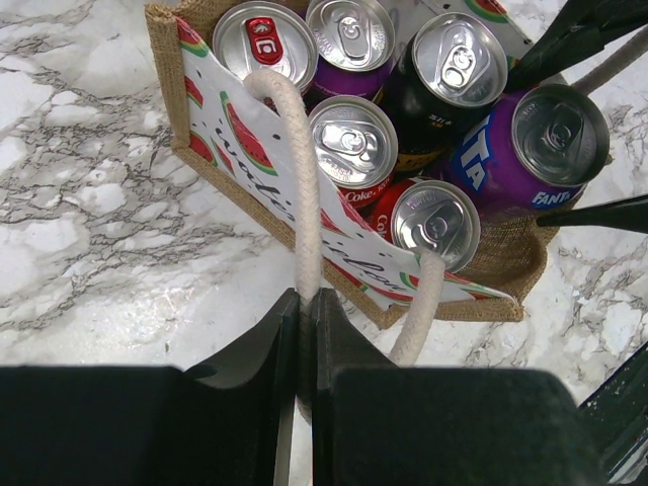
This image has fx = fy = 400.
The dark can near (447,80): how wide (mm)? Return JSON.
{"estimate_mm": 68}
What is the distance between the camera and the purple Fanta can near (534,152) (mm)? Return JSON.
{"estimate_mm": 194}
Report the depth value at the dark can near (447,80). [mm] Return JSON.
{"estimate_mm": 200}
